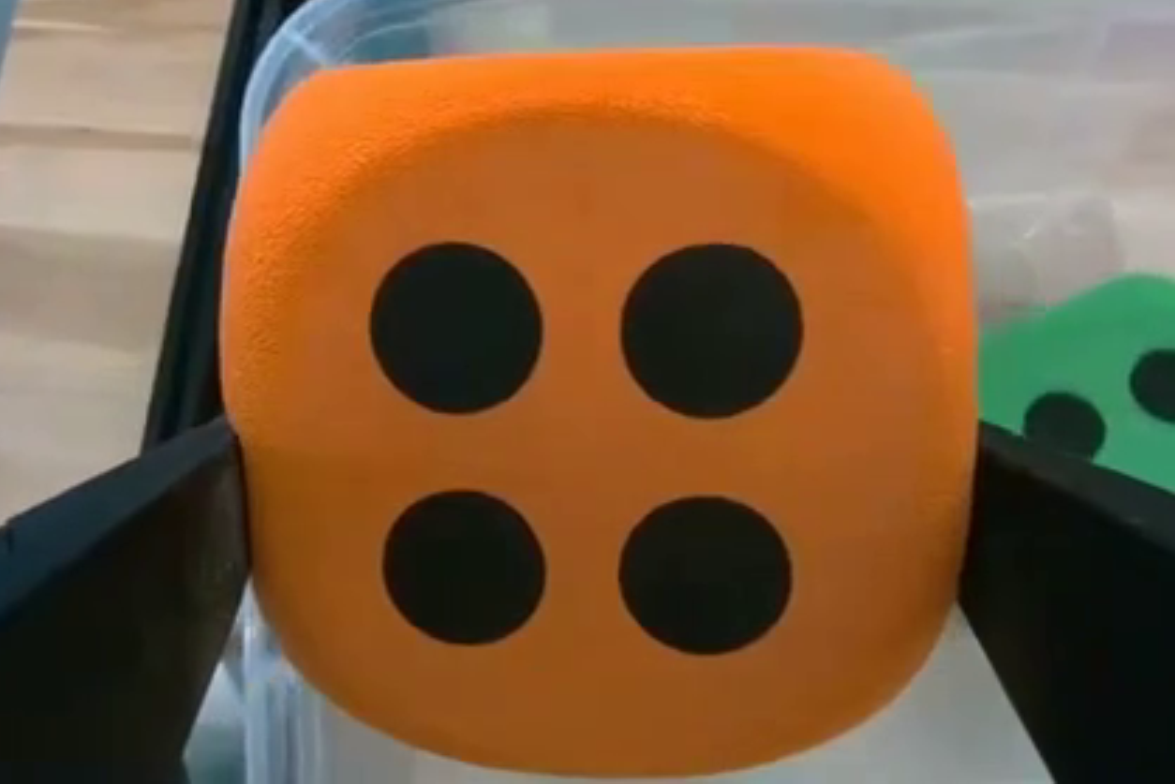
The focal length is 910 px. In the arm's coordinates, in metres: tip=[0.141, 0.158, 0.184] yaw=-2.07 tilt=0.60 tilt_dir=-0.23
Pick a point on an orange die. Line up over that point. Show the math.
Orange die: pixel (597, 406)
Where the gripper would land: (598, 444)
Offset right in the image ≈ 0.002 m
Offset up in the image ≈ 0.002 m
Image right, in the arm's axes = (cos(yaw), sin(yaw)) = (cos(-2.07), sin(-2.07)) = (-0.479, -0.878)
Image up, in the arm's axes = (-sin(yaw), cos(yaw)) = (0.878, -0.479)
Move = offset right × image right + offset up × image up = 0.002 × (-0.479, -0.878) + 0.002 × (0.878, -0.479) = (0.001, -0.003) m
New position = tip + move = (0.141, 0.158) + (0.001, -0.003) = (0.142, 0.155) m
Length of the move = √(0.001² + (-0.003)²) = 0.003 m
Lined up before moving (within 0.02 m)? 0.003 < 0.02, so yes
